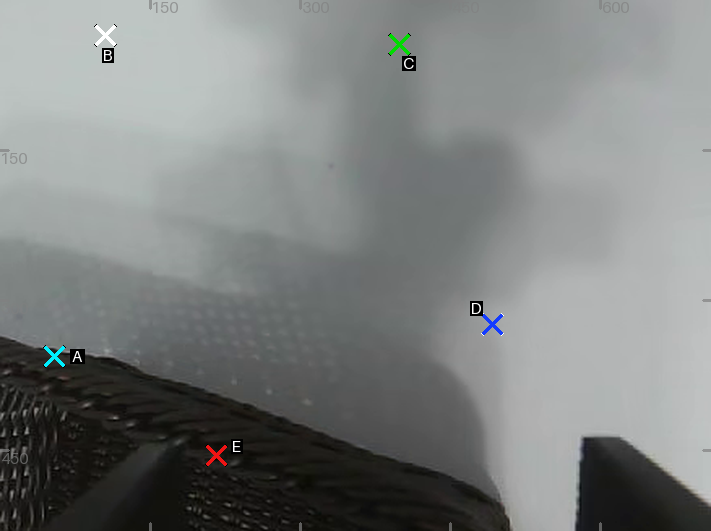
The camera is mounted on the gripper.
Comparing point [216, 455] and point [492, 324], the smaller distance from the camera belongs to point [216, 455].
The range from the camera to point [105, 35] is 45cm.
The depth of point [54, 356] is 31cm.
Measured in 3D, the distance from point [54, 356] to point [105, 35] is 21cm.
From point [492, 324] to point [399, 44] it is 13cm.
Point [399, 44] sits 37cm from the camera.
